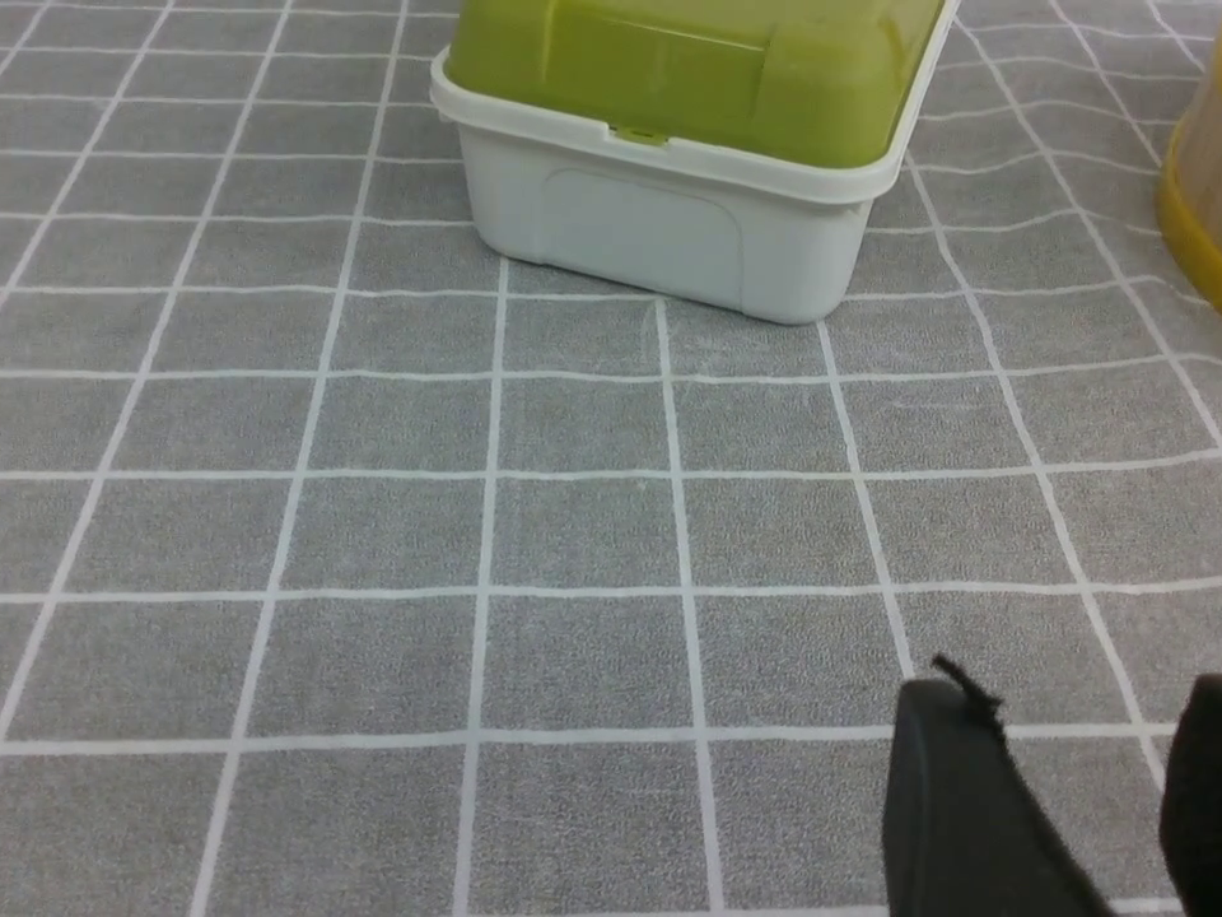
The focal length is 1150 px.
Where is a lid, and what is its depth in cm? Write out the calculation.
Location: (772, 78)
Opposite edges: (457, 84), (910, 84)
Apparent span = 910 − 457 = 453 px
Real span ≈ 11.9 cm
Distance = focal length × real span ÷ apparent span = 1150 × 11.9 ÷ 453 = 30.2 cm
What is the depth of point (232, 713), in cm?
23.0
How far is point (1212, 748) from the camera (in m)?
0.10
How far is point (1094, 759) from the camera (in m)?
0.23
